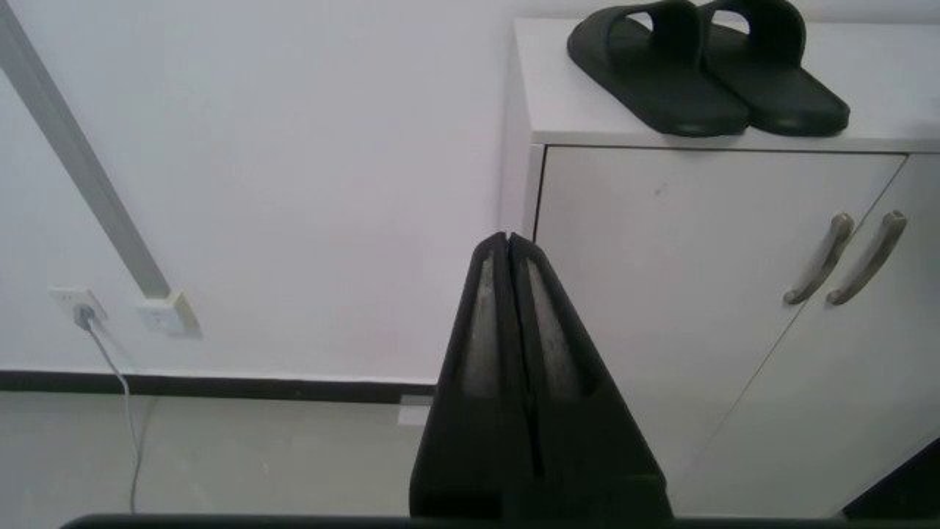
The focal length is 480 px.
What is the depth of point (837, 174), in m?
0.31
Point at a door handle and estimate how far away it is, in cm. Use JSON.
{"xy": [840, 296], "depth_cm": 38.3}
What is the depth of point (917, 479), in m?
0.58
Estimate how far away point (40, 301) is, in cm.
79.9
